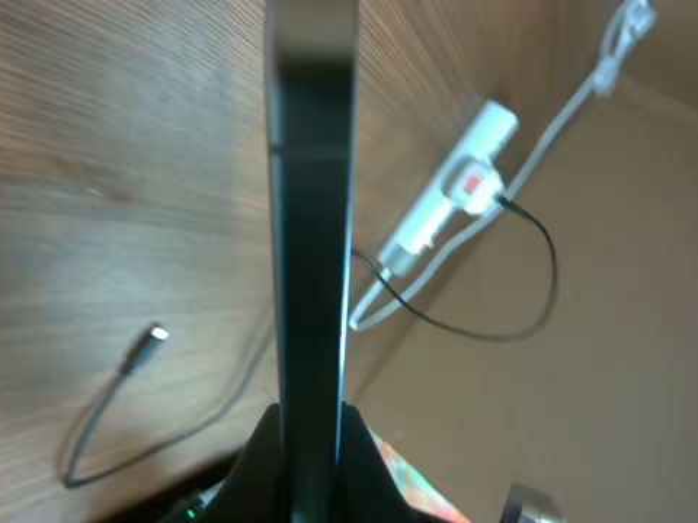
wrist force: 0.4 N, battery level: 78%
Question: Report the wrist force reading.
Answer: The wrist force is 0.4 N.

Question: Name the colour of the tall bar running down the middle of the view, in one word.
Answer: Black

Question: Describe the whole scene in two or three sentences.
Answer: A brown wood-grain surface fills the left and top of the view, and a plain tan area lies to the right. A dark cable with a metal-tipped connector rests at the lower left, while a white strip with a white cord and a plugged-in adapter sits at the upper right. A glossy dark bar runs down the middle, close to the camera.

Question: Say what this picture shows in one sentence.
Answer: A white power strip with a white plug-in adapter and some cables lie on a brown wood-grain surface, with a dark vertical bar in front of the camera.

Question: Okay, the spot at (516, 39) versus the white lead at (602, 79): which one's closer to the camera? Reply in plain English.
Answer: Of the spot at (516, 39) and the white lead at (602, 79), the camera is closer to the spot at (516, 39).

